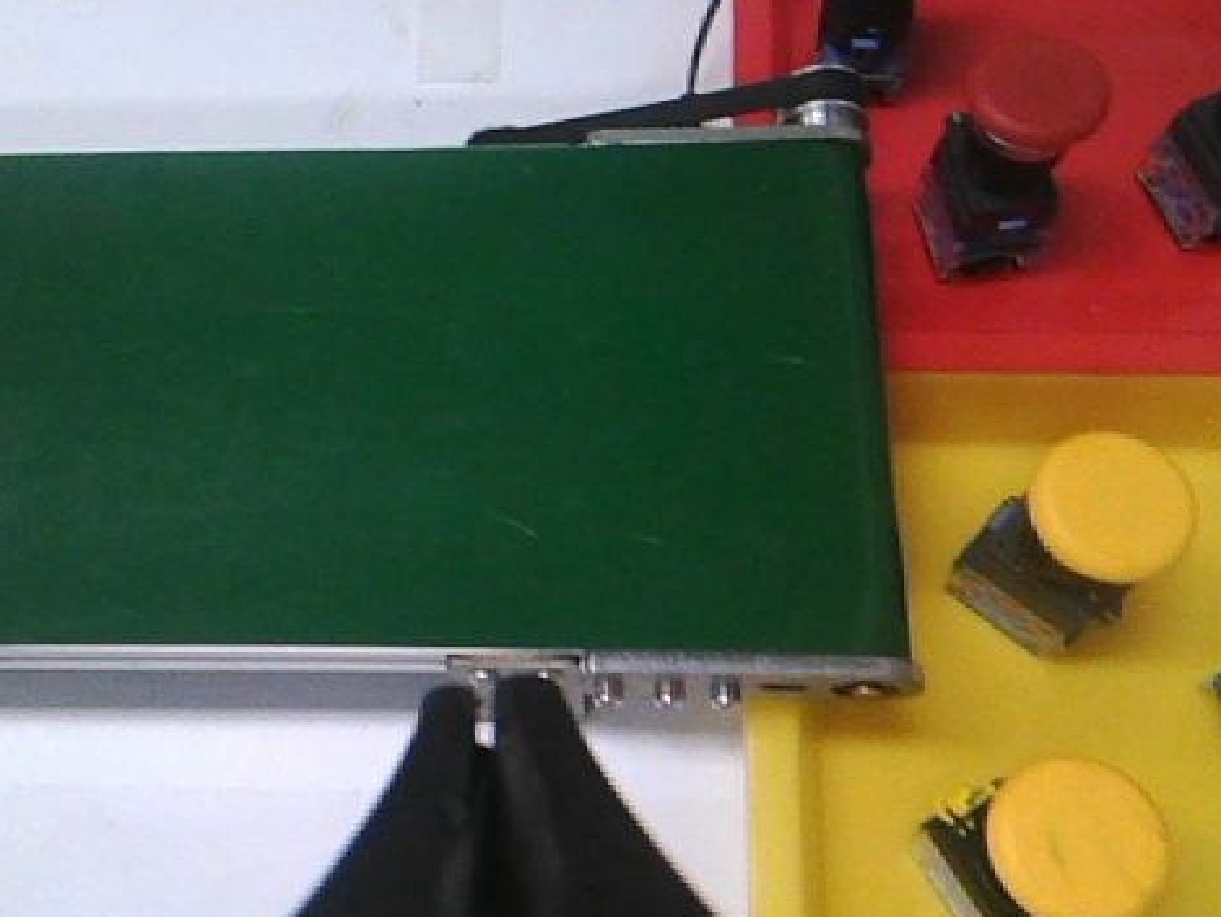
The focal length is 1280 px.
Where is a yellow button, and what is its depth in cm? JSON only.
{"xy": [1110, 505], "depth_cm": 30.5}
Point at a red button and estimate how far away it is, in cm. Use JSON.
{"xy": [1035, 87], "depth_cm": 35.3}
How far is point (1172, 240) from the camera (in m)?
0.416
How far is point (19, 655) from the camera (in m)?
0.320
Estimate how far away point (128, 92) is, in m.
0.475
